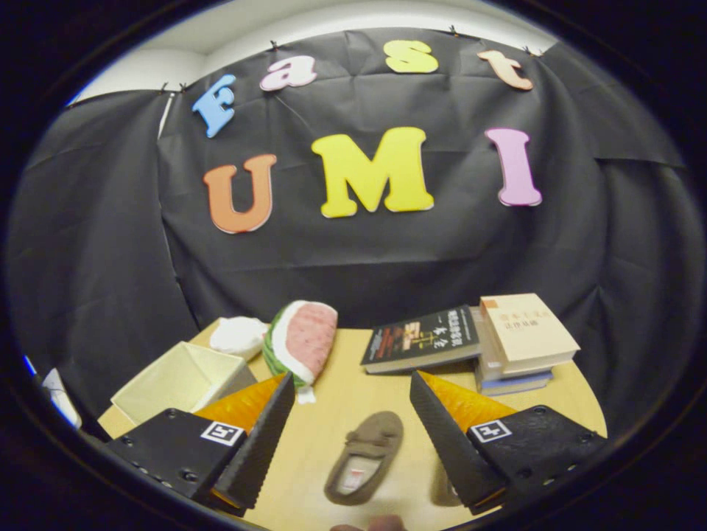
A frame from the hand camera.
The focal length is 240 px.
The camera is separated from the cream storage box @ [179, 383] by thirty-five centimetres.
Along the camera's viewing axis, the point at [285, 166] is seventy-two centimetres out.
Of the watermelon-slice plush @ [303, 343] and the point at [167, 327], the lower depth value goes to the watermelon-slice plush @ [303, 343].
